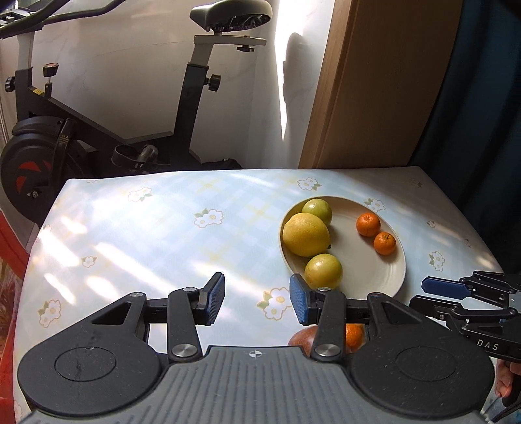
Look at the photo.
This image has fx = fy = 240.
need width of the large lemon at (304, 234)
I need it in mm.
60mm
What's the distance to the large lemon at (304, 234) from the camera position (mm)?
291mm
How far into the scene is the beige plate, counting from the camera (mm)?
320mm
